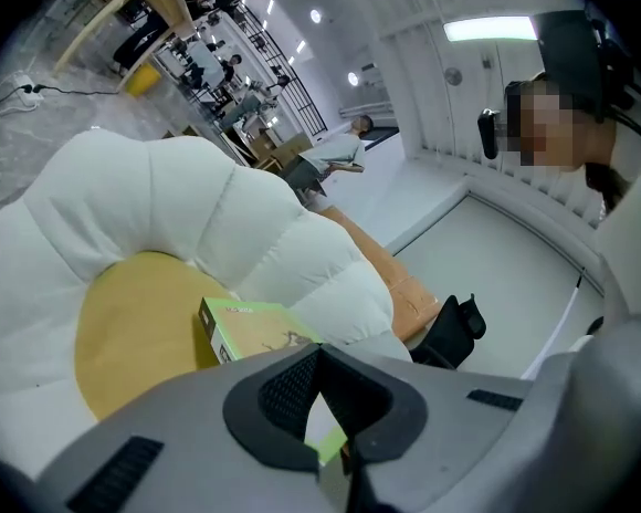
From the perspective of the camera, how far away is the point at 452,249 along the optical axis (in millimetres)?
1457

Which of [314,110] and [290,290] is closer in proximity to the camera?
[290,290]

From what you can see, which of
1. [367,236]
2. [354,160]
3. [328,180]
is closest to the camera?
[354,160]

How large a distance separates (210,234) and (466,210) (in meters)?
2.44

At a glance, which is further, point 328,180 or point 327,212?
point 328,180

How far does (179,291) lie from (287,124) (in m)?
7.60

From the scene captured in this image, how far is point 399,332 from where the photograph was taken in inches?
42.09

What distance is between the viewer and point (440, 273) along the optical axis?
4.537 ft

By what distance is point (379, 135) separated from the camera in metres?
4.50

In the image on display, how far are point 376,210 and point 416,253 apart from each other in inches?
28.35

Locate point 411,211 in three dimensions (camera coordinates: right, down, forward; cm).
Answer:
(103.2, -51.5, 174.4)

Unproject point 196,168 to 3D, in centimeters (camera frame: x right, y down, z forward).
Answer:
(-23.0, -16.7, 24.9)

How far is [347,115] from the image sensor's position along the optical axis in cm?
581.0

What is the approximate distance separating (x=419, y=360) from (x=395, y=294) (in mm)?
690

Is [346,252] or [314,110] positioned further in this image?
[314,110]

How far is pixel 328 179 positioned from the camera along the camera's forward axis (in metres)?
3.06

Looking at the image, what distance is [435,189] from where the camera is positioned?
5.816 ft

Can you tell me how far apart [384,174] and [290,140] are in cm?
150.9

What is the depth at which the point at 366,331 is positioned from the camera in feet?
1.19

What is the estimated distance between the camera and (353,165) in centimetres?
144.0

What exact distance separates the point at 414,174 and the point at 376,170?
0.67 metres

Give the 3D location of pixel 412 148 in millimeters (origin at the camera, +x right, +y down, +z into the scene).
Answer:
(1469, -1731, 2235)

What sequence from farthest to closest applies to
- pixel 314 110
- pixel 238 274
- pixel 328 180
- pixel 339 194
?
pixel 314 110 → pixel 328 180 → pixel 339 194 → pixel 238 274
